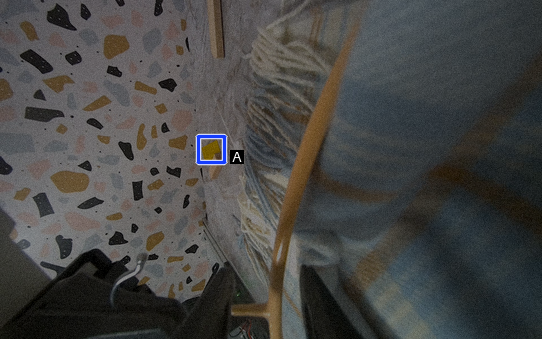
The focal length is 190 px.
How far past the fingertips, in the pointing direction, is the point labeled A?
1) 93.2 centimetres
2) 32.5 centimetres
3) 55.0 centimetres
2

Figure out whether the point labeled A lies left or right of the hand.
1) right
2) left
2

